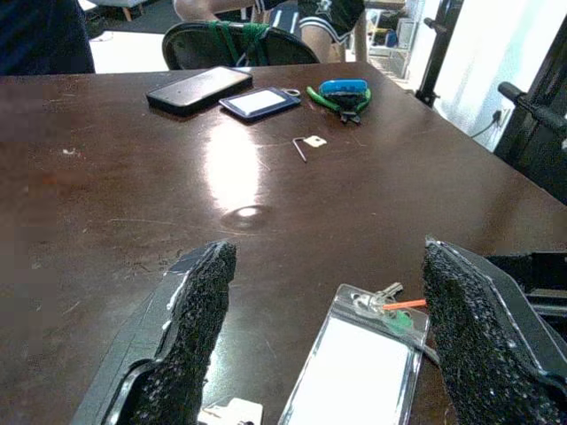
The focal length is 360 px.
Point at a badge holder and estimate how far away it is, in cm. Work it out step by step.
Location: (351, 363)
Endpoints: (313, 343), (416, 387)
Span in the image = √((416 - 313)² + (387 - 343)²) = 112 px
Real span ≈ 6.6 cm
Depth = focal length · real span / span in the image = 360 · 6.6 / 112 = 21.2 cm
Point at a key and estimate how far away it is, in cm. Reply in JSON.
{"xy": [377, 295], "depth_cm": 26.8}
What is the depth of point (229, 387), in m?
0.210
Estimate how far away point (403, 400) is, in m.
0.207
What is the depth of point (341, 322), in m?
0.248
